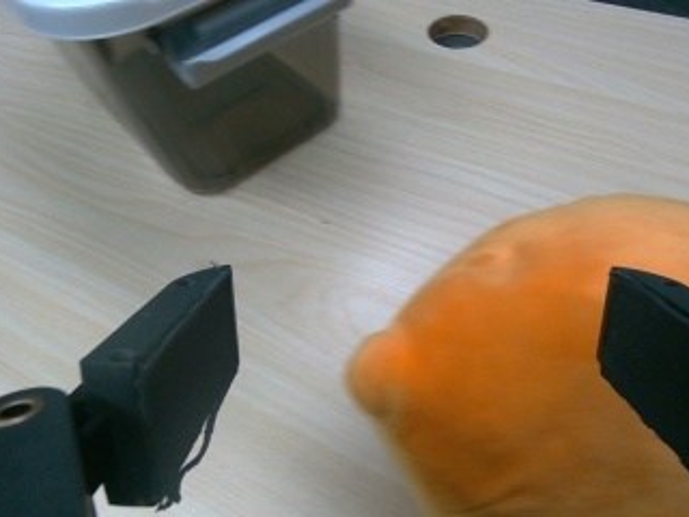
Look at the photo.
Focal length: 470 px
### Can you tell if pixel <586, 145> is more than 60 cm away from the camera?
No.

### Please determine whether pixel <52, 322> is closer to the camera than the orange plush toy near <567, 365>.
No.

